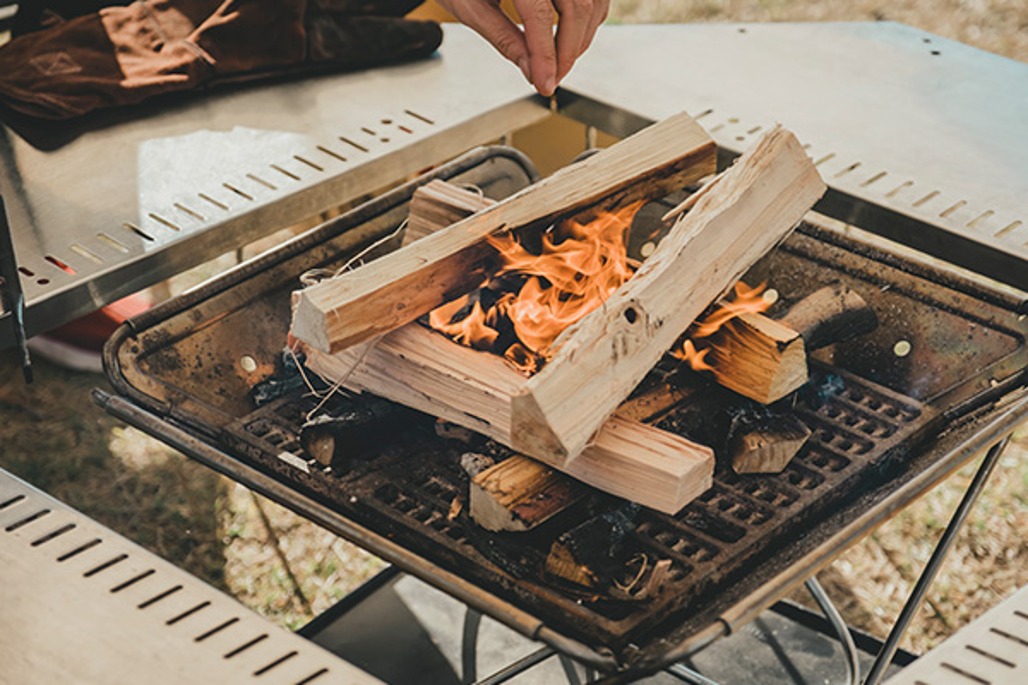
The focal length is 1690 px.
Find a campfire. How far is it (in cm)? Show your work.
Pixel: (566, 305)
Endpoints: (350, 387), (823, 187)
Apparent size = √((823 − 350)² + (387 − 187)²) = 514 px
Actual size ≈ 31.4 cm
Depth = focal length × actual size / apparent size = 1690 × 31.4 / 514 = 103.2 cm
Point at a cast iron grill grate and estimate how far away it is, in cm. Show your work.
Pixel: (681, 538)
Endpoints: (254, 461), (927, 425)
Apparent size = √((927 − 254)² + (461 − 425)²) = 674 px
Actual size ≈ 39.5 cm
Depth = focal length × actual size / apparent size = 1690 × 39.5 / 674 = 99.0 cm
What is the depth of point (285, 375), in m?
1.129
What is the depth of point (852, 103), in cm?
136.4
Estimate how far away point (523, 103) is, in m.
1.360
